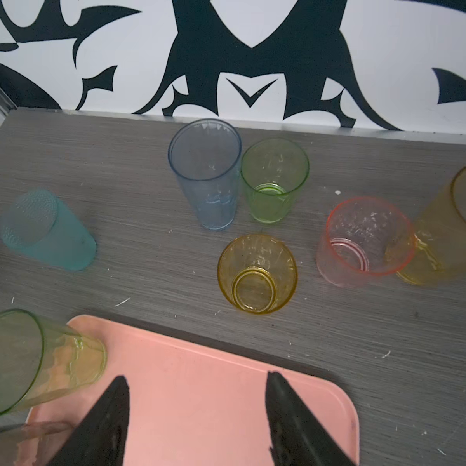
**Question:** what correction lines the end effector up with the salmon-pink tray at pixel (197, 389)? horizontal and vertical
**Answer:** 0.001 m to the right and 0.216 m down.

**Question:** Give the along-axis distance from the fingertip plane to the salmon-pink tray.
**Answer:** 0.145 m.

